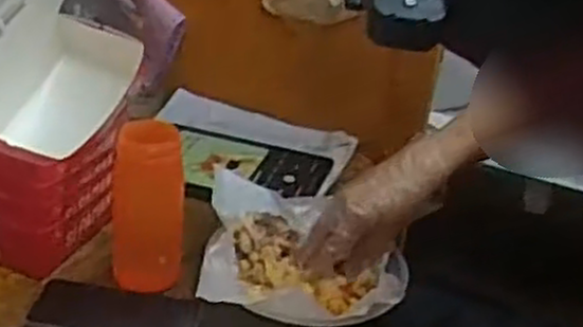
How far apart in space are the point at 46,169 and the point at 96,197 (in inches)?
4.21

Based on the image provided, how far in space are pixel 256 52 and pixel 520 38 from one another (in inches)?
27.63

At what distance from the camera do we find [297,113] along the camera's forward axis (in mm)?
1193

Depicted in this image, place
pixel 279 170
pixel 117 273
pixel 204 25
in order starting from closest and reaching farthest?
1. pixel 117 273
2. pixel 279 170
3. pixel 204 25

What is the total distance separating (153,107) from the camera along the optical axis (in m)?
1.220

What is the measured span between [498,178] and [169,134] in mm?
561

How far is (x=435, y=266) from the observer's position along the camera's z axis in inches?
45.20

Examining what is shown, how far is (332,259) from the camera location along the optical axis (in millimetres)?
863

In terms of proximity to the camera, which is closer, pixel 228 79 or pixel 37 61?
pixel 37 61

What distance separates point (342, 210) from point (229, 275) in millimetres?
135

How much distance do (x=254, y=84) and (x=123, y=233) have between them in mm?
440

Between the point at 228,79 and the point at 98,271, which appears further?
the point at 228,79

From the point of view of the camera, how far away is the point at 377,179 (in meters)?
0.870

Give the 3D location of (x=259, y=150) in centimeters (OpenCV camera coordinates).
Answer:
(-4.3, -1.7, 112.1)

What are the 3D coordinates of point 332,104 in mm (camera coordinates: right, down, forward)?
(59, -84, 1183)

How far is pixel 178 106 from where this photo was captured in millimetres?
1231

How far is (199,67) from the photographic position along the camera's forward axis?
4.024ft

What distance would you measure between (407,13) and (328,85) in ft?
2.156

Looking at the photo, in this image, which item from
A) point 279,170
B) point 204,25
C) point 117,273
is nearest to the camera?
point 117,273

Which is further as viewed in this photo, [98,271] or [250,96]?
[250,96]

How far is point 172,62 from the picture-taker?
1.225 meters

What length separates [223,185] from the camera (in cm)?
94.6

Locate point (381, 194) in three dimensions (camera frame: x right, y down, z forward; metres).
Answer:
(0.093, 0.032, 0.860)
